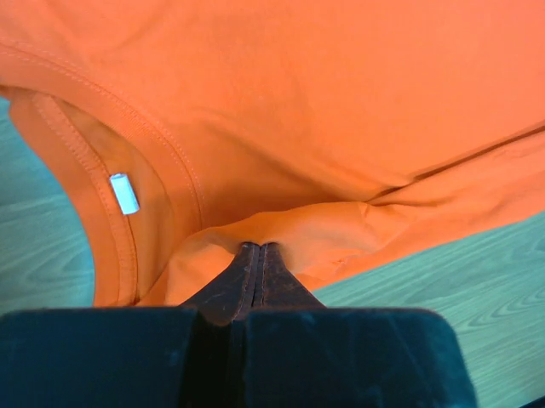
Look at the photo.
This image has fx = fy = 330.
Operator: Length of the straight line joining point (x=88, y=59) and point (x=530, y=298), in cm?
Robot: 48.0 centimetres
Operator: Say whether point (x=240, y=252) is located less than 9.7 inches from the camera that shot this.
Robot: yep
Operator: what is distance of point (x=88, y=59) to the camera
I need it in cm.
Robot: 19.0 centimetres
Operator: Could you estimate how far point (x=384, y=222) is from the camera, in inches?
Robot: 10.6 inches
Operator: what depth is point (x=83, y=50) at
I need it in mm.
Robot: 188 millimetres
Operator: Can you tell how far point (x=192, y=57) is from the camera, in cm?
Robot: 20.4 centimetres
